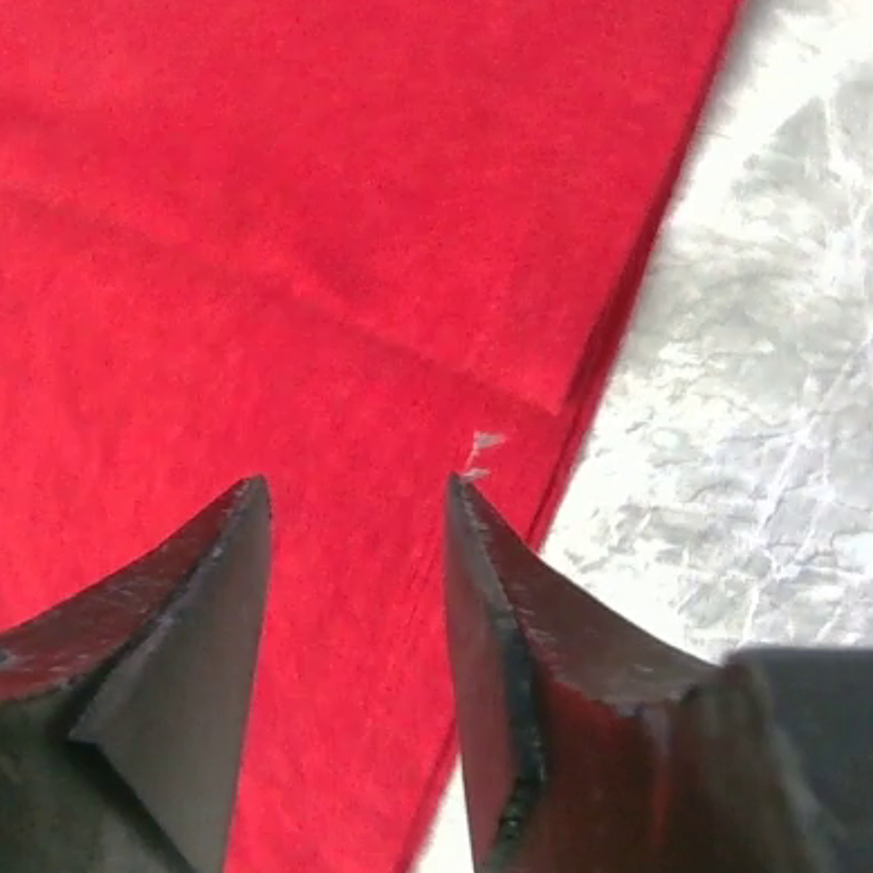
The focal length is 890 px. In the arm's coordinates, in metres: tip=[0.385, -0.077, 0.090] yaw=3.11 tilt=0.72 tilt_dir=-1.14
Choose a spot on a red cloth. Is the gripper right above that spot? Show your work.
Red cloth: pixel (93, 191)
Where the gripper would land: (475, 396)
Error right in the picture ≈ -0.110 m
Error up in the picture ≈ 0.048 m
Picture right, in the arm's axes = (cos(yaw), sin(yaw)) = (cos(3.11), sin(3.11)) = (-1.000, 0.032)
Picture up, in the arm's axes = (-sin(yaw), cos(yaw)) = (-0.032, -1.000)
Move = error right * picture right + error up * picture up = -0.110 * (-1.000, 0.032) + 0.048 * (-0.032, -1.000) = (0.108, -0.052) m
Goal = tip + move = (0.385, -0.077) + (0.108, -0.052) = (0.493, -0.129) m
Length of the move = sqrt(0.108^2 + (-0.052)^2) = 0.120 m
Lined up (within 0.02 m)? 0.120 >= 0.02, so no
